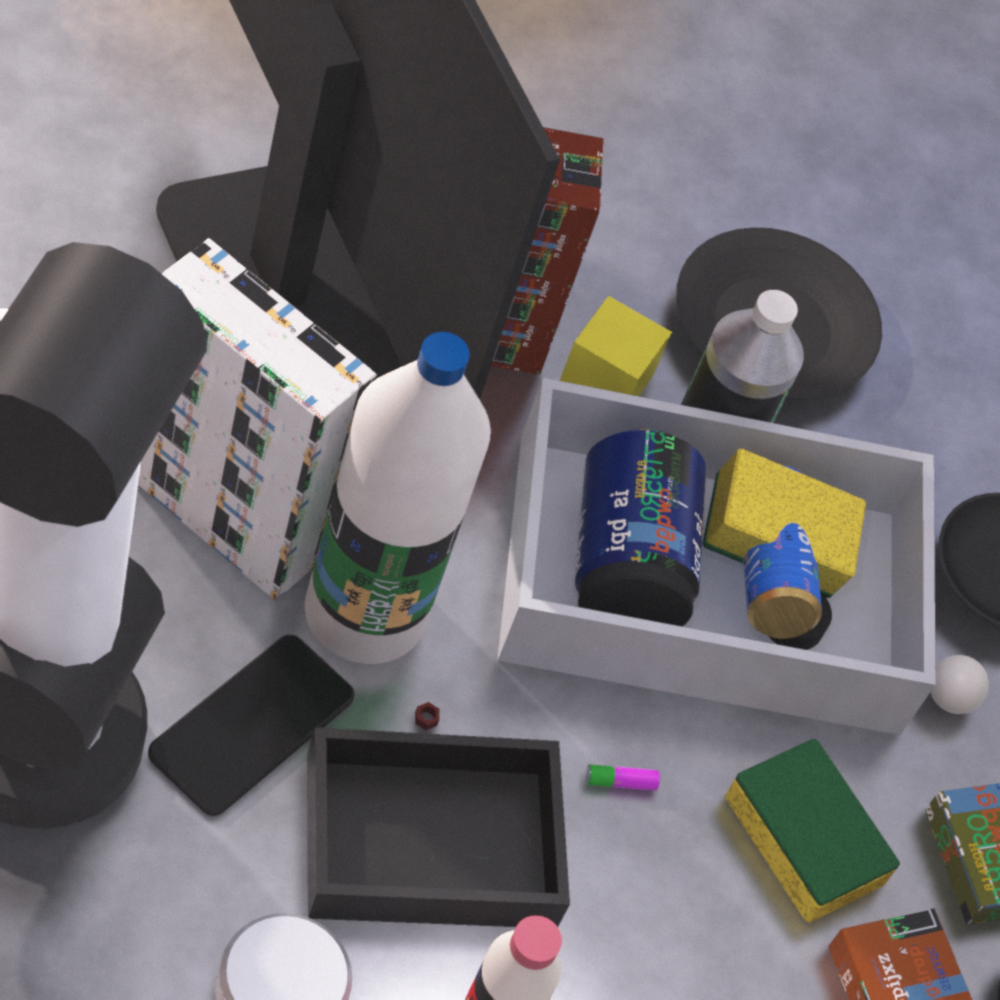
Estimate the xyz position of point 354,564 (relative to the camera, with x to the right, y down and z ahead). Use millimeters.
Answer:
(-97, 43, 1713)

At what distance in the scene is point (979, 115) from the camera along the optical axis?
88.00 inches

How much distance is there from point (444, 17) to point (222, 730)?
50.5 centimetres

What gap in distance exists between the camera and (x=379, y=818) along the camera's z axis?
5.704ft

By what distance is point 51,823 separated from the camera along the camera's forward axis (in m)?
1.680

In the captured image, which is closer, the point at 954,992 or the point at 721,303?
the point at 954,992

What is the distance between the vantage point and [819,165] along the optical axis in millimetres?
2163

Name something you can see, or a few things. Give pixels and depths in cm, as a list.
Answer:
- monitor (387,174): 174.7 cm
- plate (797,270): 208.0 cm

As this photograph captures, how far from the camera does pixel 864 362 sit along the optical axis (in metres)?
2.026

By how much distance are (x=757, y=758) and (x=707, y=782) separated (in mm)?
44

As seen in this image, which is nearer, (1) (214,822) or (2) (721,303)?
(1) (214,822)

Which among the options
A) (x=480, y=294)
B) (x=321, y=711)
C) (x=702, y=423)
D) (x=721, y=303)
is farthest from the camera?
(x=721, y=303)

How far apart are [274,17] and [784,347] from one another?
0.444m

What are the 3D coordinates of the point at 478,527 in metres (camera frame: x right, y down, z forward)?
(-0.016, 0.020, 1.890)

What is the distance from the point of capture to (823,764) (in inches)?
70.74

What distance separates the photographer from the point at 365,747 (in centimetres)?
173.7

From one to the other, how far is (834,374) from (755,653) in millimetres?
321

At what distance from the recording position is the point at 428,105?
1654 millimetres
